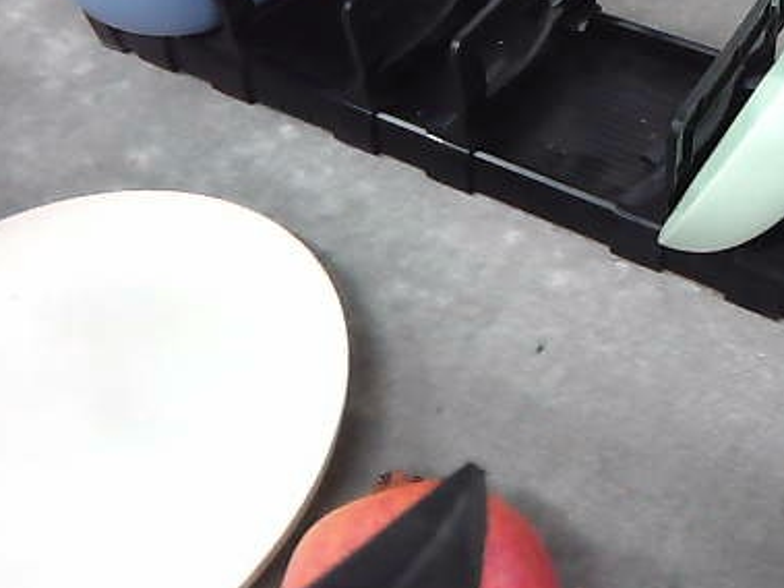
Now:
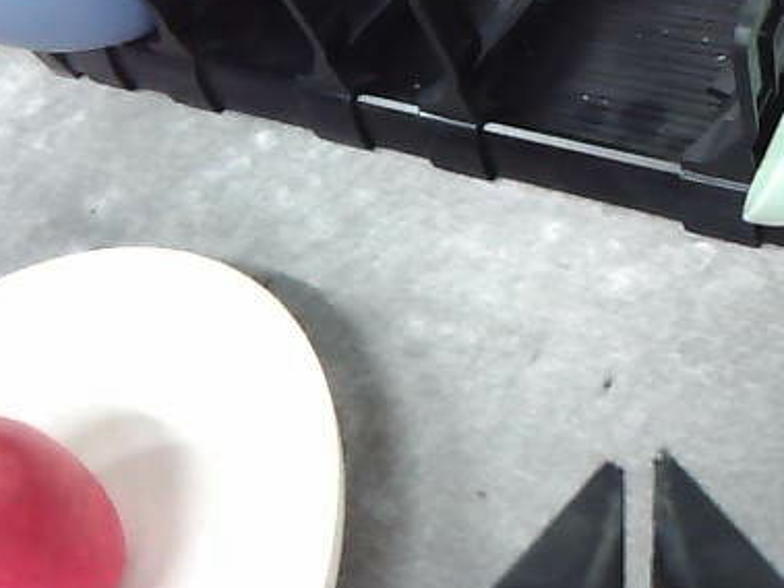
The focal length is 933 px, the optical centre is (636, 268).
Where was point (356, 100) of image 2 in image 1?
[376, 116]
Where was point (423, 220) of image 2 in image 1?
[412, 214]
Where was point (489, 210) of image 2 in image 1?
[465, 214]
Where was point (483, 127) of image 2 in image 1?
[473, 153]
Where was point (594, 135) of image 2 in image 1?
[554, 174]
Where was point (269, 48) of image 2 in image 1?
[305, 62]
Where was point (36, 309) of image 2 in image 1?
[94, 228]
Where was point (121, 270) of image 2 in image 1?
[174, 209]
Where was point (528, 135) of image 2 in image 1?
[507, 165]
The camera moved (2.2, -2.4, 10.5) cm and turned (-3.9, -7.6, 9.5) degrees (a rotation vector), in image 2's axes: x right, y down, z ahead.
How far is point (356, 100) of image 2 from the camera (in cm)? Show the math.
Match in image 1: (376, 116)
Lens distortion: small
Corrected for the turn = (376, 116) rotated by (3.9, 7.6, -9.5) degrees = (477, 90)
Parallax in x = 477 − 356 = 121 px
Pixels from centre = 477 − 636 = -159 px
Depth = (focal length × move right − pixels from centre × move ahead) ÷ parallax = (933 × 2.2 − (-159) × 10.5) ÷ 121 = (2052.6 − (-1669.5)) ÷ 121 = 3722.1 ÷ 121 = 30.8 cm
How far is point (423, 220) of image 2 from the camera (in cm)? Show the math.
Match in image 1: (412, 214)
Lens distortion: small
Corrected for the turn = (412, 214) rotated by (3.9, 7.6, -9.5) degrees = (527, 179)
Parallax in x = 527 − 423 = 104 px
Pixels from centre = 527 − 636 = -109 px
Depth = (focal length × move right − pixels from centre × move ahead) ÷ parallax = (933 × 2.2 − (-109) × 10.5) ÷ 104 = (2052.6 − (-1144.5)) ÷ 104 = 3197.1 ÷ 104 = 30.7 cm
